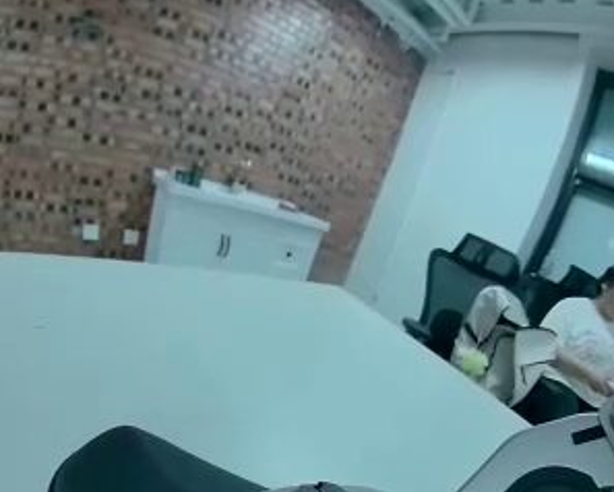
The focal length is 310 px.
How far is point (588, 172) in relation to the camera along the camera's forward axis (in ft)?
5.719

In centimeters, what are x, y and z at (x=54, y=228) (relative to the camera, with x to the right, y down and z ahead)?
(-144.8, -17.6, 158.2)

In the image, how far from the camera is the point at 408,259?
2451 mm

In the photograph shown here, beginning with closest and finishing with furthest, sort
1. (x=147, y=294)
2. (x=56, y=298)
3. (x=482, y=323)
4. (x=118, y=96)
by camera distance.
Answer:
(x=56, y=298) → (x=147, y=294) → (x=482, y=323) → (x=118, y=96)

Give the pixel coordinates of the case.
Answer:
(120, 480)

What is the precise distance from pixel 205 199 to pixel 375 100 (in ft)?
5.607

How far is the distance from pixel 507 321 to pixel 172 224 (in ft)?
5.133

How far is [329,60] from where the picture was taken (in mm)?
2223

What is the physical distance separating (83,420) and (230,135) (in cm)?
207.3

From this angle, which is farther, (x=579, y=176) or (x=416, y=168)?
(x=416, y=168)

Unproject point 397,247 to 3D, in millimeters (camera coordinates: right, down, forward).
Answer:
(744, -7, 2554)

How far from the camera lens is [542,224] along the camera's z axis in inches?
74.04

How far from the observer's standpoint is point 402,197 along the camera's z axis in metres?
2.620

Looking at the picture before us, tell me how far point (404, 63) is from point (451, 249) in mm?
1634

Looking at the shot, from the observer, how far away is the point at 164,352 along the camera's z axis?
10.05 inches

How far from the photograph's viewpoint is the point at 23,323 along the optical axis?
0.221 m

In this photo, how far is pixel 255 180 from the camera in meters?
2.207

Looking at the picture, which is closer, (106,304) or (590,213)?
(106,304)
